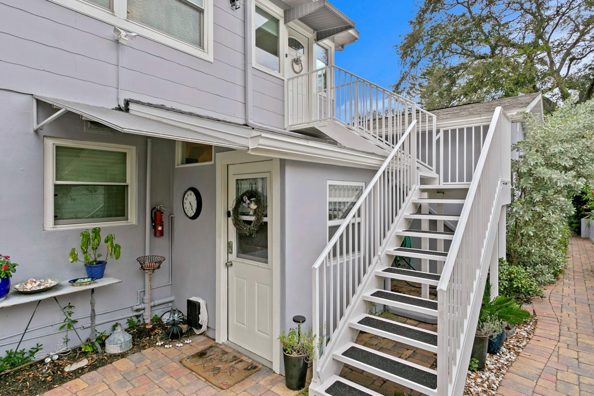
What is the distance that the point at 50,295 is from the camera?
3.11 metres

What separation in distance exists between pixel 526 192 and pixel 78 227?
7.23 m

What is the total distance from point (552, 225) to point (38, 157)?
7.81 m

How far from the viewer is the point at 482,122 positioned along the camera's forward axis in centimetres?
563

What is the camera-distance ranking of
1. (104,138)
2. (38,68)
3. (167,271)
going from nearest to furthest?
(38,68), (104,138), (167,271)

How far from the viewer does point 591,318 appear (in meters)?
4.81

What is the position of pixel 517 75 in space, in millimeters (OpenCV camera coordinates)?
(8795, -4920, 12699)

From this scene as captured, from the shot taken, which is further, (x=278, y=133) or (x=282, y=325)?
(x=278, y=133)

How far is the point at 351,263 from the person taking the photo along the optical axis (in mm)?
3462

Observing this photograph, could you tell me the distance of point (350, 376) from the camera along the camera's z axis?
11.2ft

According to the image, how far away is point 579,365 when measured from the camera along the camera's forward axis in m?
3.60

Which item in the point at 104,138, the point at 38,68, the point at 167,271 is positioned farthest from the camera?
the point at 167,271

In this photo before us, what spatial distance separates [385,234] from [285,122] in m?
2.84

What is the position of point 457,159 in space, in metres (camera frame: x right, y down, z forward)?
(2.90, -0.71, 5.76)

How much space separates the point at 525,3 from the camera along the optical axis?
13331 mm

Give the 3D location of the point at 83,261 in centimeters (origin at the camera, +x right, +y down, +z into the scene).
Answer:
(-255, 75, 371)

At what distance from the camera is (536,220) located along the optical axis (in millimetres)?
5830

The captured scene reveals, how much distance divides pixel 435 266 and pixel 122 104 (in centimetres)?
576

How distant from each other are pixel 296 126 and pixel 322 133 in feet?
1.67

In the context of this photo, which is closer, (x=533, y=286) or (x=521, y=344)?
(x=521, y=344)

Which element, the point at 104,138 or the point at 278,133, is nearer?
the point at 104,138

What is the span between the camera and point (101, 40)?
11.5ft

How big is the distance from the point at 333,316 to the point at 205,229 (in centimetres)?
205
